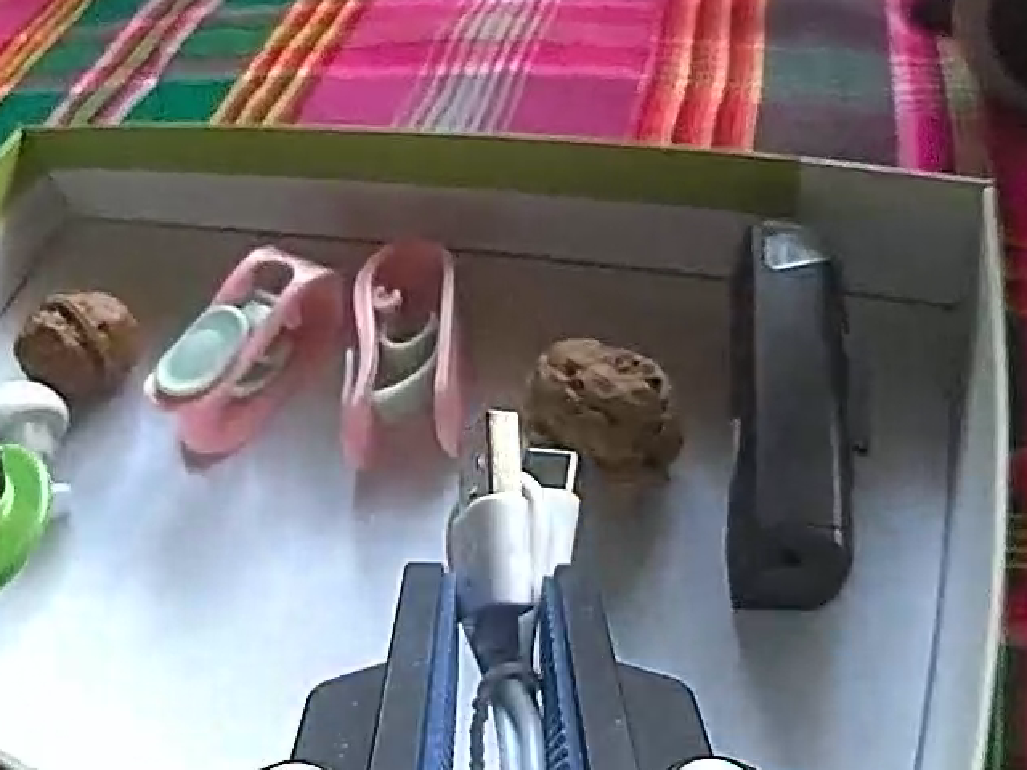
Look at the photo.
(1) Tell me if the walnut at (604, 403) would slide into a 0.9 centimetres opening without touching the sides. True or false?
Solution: False.
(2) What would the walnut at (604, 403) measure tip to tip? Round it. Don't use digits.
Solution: Three centimetres.
